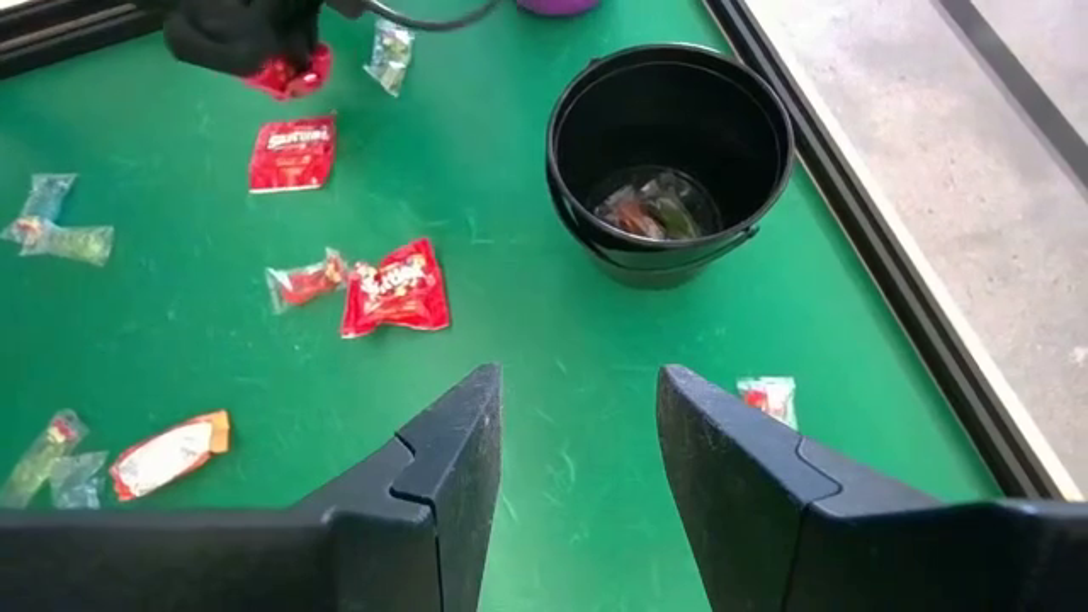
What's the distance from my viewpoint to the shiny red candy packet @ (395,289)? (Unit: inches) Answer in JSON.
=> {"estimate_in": 17}
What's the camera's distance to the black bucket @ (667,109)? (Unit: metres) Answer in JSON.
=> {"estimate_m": 0.40}
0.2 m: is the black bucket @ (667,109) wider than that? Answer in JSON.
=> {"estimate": false}
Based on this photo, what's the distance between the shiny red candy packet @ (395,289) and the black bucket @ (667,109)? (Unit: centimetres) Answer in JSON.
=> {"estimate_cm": 24}
